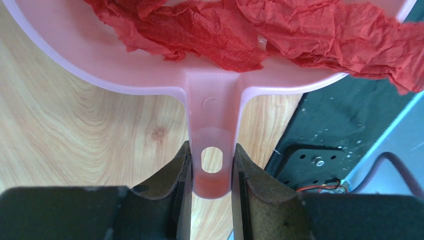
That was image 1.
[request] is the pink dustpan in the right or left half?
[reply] left
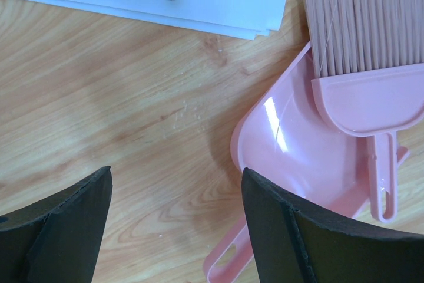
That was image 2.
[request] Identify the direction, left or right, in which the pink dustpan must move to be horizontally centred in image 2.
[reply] left
